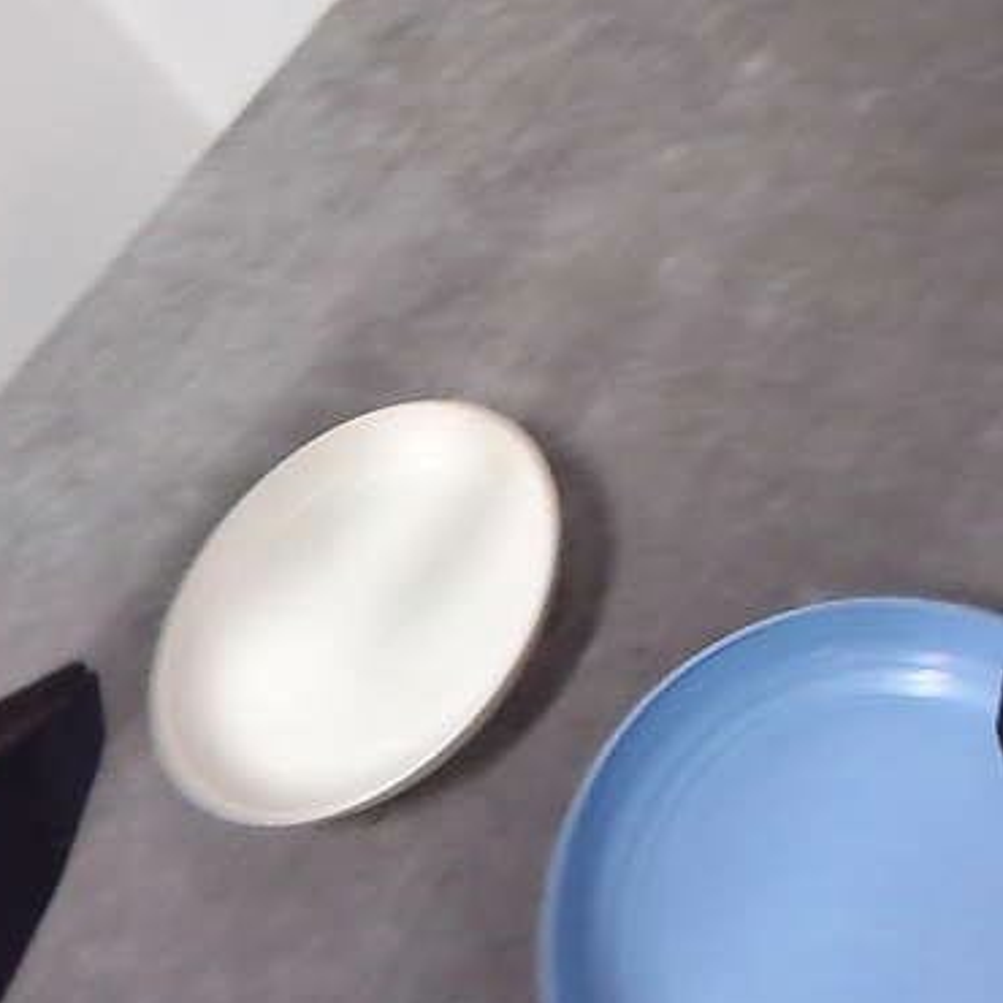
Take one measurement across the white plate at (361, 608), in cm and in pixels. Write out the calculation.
Actual size ≈ 20.0 cm
Edge pixels: (182, 792), (533, 442)
Size in the image = √((533 − 182)² + (792 − 442)²) = 496 px
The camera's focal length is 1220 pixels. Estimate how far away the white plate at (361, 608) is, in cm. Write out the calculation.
Depth = focal length × actual size / size in the image = 1220 × 20.0 / 496 = 49.2 cm
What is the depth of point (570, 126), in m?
0.698
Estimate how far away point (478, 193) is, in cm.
70.1
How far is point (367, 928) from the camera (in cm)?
44.4
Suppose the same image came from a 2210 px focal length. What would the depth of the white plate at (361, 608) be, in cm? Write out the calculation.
Depth = focal length × actual size / size in the image = 2210 × 20.0 / 496 = 89.1 cm
